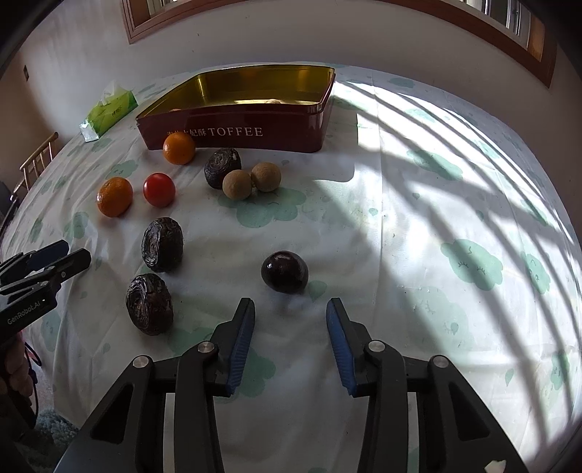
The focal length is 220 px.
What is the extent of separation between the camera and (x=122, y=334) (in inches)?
4.64

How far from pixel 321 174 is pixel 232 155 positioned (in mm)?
78

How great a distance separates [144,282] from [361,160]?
8.02 inches

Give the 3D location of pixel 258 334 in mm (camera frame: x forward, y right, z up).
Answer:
(121, -18, -50)

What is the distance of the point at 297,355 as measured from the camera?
0.372 ft

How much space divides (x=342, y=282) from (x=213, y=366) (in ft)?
0.300

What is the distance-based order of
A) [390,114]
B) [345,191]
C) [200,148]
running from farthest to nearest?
[390,114], [200,148], [345,191]

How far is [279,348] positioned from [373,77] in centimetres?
52.3

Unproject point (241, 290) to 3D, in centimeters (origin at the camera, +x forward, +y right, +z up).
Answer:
(13.5, -3.0, -2.7)

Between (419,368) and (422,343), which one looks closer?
(419,368)

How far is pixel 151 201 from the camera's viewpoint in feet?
0.537

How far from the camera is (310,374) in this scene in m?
0.107

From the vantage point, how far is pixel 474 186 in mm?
179

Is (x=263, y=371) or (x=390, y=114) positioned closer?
(x=263, y=371)

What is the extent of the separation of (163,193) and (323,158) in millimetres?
148

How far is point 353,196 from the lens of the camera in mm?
171

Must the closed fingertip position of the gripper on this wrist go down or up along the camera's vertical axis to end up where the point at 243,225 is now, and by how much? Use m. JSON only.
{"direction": "up", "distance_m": 0.052}

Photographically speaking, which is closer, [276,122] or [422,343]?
[422,343]

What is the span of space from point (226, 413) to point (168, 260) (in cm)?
10.0

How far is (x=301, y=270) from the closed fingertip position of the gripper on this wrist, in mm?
25

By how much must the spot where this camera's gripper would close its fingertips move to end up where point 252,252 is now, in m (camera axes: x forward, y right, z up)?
(0.020, -0.026, 0.032)

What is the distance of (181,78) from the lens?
44.8 cm

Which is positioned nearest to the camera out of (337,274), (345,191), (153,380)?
(153,380)

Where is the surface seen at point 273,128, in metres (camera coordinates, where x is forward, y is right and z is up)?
(0.188, -0.015, 0.110)

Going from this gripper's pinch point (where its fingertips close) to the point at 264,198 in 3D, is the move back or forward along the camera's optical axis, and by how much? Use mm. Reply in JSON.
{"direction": "forward", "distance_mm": 45}

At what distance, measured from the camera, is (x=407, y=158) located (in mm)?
199

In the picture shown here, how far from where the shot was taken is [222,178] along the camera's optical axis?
17.4 cm
